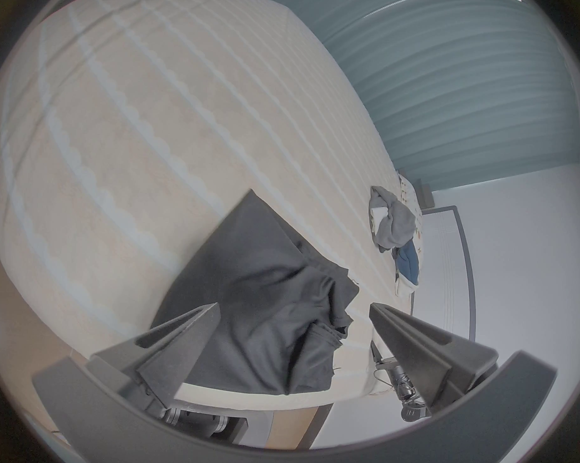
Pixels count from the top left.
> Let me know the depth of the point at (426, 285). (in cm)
It's roughly 92.3 centimetres from the lens.
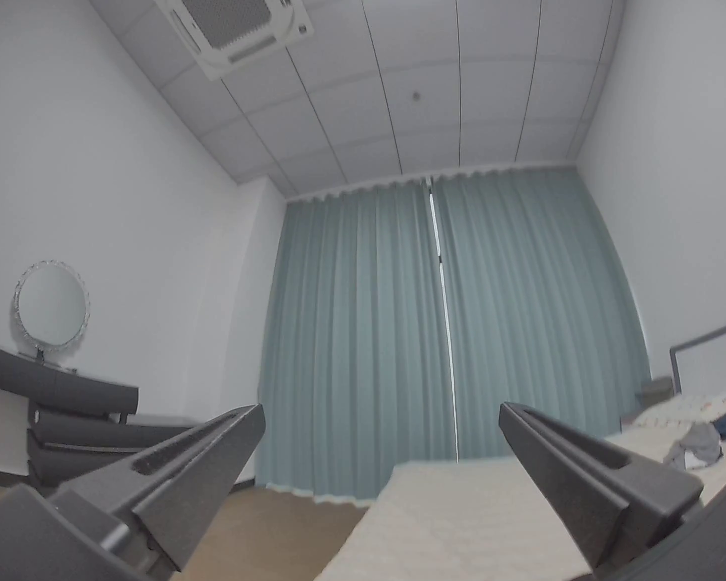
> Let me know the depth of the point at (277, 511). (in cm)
It's roughly 133.0 centimetres from the lens.
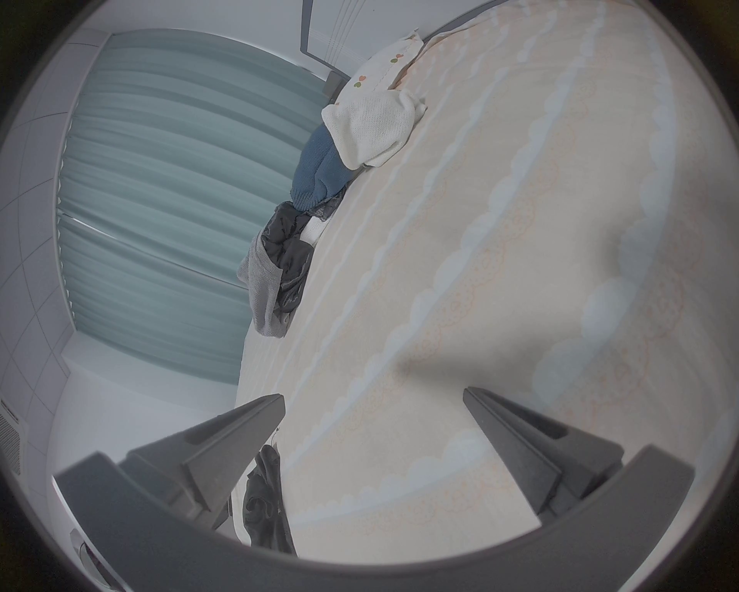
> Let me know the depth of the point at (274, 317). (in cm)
It's roughly 35.5 centimetres from the lens.
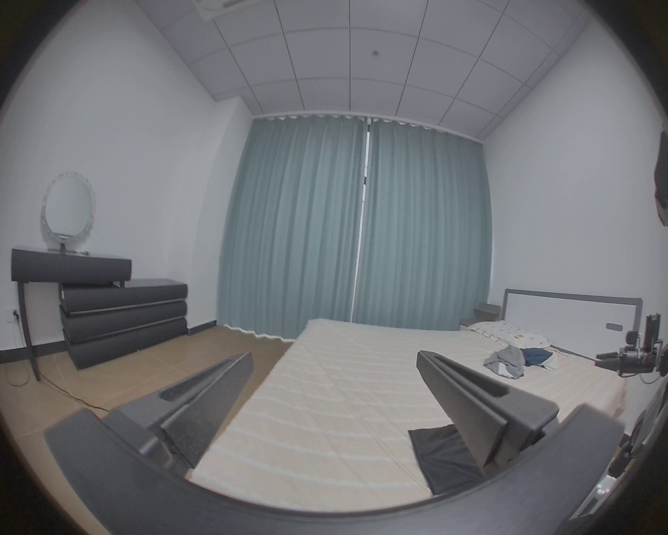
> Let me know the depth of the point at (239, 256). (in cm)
It's roughly 196.2 centimetres from the lens.
